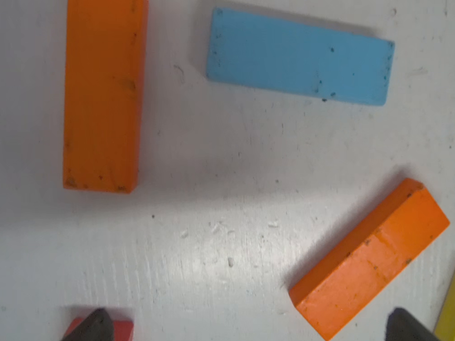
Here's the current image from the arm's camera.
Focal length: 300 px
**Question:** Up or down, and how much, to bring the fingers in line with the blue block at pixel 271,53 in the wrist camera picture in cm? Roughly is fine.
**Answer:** 6 up

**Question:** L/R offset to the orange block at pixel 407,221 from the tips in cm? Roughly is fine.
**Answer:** 9 right

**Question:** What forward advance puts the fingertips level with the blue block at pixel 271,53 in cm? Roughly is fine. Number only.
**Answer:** 8

